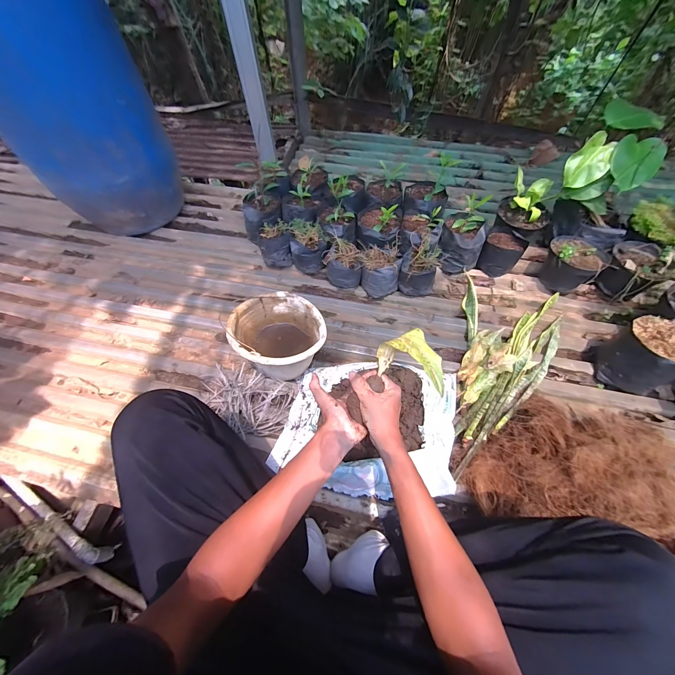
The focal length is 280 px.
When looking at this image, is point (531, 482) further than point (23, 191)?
No

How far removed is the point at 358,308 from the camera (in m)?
0.958

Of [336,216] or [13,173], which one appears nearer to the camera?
[336,216]

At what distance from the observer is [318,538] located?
55.4cm

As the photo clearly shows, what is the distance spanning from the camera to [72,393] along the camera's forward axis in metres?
0.817

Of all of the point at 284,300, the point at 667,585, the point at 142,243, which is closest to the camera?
the point at 667,585

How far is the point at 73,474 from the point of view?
0.698m

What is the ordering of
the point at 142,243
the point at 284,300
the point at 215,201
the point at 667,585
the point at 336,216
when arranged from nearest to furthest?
the point at 667,585, the point at 284,300, the point at 336,216, the point at 142,243, the point at 215,201

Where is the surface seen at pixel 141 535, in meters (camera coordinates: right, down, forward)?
(-0.265, 0.267, 0.385)

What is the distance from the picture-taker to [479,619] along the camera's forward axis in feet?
0.986

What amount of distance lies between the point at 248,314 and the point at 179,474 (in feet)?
1.573

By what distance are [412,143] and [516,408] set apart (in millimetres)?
1510

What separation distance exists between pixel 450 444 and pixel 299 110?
176.6 centimetres

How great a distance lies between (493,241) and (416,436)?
0.761 metres

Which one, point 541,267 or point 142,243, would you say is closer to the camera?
point 541,267

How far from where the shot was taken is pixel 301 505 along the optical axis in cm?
39.7

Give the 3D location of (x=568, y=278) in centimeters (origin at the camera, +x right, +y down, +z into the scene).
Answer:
(74.7, -19.2, 92.2)

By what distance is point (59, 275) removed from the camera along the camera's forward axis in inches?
41.61

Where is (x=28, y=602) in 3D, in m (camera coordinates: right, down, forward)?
(-0.534, 0.458, 0.492)

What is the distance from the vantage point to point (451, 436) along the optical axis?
2.249ft

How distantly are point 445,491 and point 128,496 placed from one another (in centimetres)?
58.9

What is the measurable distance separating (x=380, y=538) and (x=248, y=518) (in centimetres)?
30.8

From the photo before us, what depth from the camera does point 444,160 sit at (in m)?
1.413
